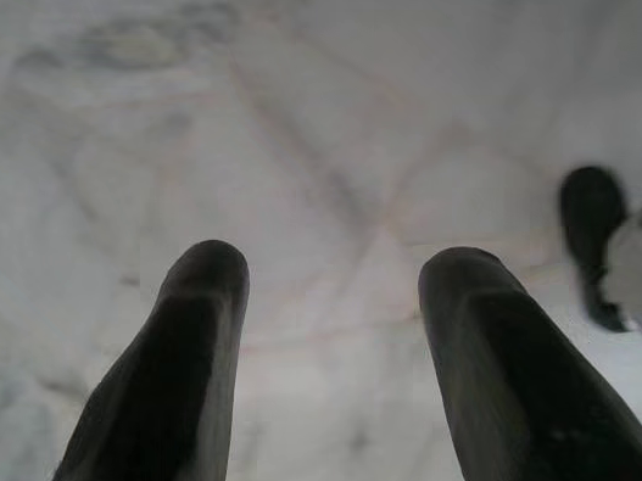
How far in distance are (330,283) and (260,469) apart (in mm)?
313

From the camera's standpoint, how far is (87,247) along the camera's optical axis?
0.79m

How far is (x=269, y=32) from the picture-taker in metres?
0.66

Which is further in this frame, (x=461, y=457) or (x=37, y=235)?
(x=37, y=235)

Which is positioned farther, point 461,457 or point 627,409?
point 461,457

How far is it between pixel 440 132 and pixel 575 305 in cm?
26.8

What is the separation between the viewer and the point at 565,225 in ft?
1.93

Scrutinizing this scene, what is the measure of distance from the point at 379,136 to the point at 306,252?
180mm

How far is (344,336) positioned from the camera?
2.232ft

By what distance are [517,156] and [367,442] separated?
0.43m

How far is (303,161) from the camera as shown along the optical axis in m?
0.66

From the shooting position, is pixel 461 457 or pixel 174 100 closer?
pixel 461 457

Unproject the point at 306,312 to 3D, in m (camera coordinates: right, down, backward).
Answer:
(-0.021, 0.100, -0.689)

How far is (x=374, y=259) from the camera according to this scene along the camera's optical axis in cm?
65.9

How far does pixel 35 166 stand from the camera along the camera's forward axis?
0.81m

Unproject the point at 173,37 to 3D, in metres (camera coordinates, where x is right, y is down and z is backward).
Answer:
(-0.210, -0.289, -0.699)

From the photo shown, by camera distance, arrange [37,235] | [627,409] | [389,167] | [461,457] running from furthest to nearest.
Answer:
[37,235]
[389,167]
[461,457]
[627,409]

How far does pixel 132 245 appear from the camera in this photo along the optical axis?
0.76 metres

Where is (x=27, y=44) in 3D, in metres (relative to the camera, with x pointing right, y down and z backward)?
(-0.495, -0.331, -0.815)

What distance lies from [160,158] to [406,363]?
456 mm

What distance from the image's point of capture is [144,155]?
73.7cm

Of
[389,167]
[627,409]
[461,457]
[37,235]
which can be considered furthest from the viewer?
[37,235]

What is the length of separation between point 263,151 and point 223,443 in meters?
0.62
